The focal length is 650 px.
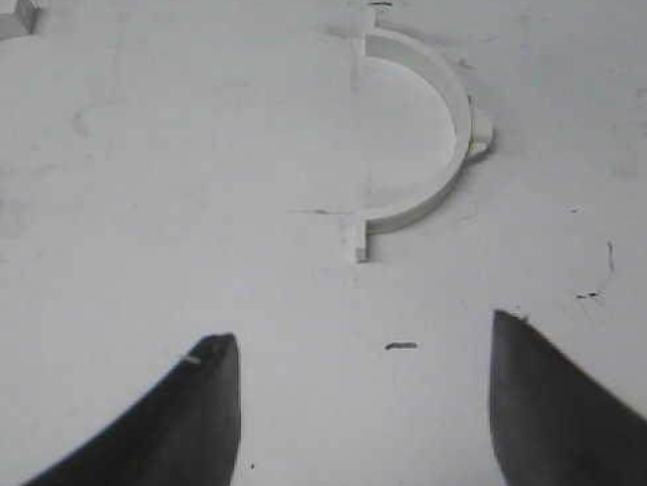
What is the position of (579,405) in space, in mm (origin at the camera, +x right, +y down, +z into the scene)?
(33, 21, 85)

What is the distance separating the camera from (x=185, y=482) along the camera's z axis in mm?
87

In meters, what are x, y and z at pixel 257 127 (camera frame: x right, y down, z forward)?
(-0.038, -0.066, 0.375)

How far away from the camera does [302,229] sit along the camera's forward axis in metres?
0.351

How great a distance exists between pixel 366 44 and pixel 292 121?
65mm

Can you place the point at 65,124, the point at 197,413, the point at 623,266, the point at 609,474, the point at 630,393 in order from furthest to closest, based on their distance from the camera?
the point at 65,124, the point at 623,266, the point at 630,393, the point at 197,413, the point at 609,474

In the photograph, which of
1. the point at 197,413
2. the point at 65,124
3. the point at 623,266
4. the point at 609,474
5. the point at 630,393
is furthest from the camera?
the point at 65,124

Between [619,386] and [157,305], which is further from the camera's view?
[157,305]

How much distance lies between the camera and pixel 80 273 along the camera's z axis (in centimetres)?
34.7

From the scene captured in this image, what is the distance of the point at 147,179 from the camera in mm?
365

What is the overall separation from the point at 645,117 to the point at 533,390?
325 mm

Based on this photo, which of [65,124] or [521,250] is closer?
[521,250]

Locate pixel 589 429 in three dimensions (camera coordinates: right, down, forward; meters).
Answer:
(0.032, 0.022, 0.080)

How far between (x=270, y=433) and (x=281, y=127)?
0.543ft

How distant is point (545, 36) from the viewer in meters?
0.388

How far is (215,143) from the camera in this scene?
0.372 metres

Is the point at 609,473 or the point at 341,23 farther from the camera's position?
the point at 341,23

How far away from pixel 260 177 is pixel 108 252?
88 mm

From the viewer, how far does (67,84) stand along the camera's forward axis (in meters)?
0.390

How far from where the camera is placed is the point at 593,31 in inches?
15.25

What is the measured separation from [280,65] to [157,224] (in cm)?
11.9

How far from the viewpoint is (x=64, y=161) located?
0.371m

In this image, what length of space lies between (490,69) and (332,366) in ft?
0.648
